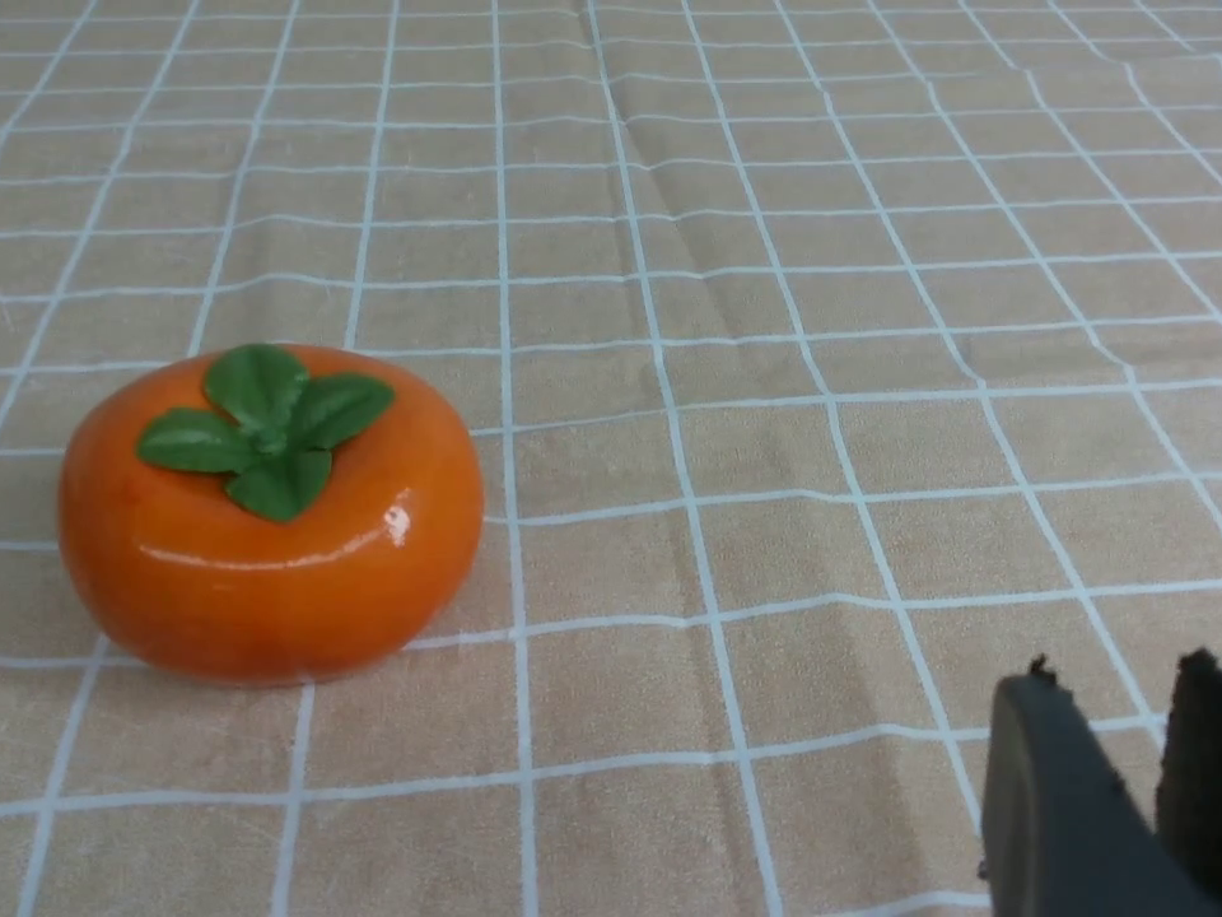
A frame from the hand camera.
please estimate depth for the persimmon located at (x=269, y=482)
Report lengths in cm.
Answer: around 23.8 cm
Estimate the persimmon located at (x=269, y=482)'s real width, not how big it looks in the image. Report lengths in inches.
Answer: around 3.4 in
